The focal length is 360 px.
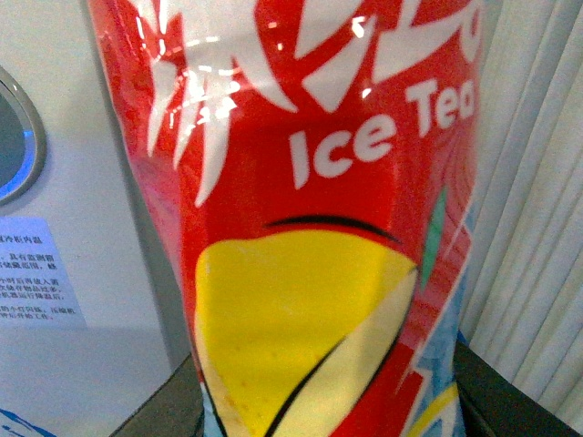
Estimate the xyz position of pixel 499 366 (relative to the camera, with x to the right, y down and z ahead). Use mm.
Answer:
(335, 232, 579)

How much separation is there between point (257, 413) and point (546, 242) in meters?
0.519

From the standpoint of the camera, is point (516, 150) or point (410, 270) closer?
point (410, 270)

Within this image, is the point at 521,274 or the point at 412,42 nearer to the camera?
the point at 412,42

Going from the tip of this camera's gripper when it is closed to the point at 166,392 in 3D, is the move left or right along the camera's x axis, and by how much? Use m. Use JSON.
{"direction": "left", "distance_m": 0.032}

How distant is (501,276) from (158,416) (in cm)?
59.7

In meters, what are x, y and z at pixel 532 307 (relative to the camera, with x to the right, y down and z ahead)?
(0.330, 0.116, 0.494)

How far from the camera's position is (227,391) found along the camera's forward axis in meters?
0.062

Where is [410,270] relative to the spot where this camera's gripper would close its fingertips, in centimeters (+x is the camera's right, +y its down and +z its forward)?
(1.3, -1.4, -3.7)

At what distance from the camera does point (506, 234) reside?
1.726 ft

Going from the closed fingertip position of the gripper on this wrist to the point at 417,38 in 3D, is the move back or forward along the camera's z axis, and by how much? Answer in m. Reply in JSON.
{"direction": "back", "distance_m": 0.042}

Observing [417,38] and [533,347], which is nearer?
[417,38]

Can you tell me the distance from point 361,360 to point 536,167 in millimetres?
510

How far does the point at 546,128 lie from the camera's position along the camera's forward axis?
1.448ft

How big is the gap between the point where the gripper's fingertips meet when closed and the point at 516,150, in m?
0.502

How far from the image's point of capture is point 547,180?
44.9 cm

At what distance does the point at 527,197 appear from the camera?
0.480 m

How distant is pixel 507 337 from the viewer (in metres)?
0.550

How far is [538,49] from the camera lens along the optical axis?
0.435m

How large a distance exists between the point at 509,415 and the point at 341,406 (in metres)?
0.032

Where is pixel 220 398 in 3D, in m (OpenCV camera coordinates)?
(-0.012, 0.031, 0.063)

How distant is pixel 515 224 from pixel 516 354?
0.650 ft

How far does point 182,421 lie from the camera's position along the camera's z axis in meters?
0.065

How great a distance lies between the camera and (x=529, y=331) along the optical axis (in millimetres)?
505

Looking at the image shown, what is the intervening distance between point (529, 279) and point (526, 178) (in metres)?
0.137
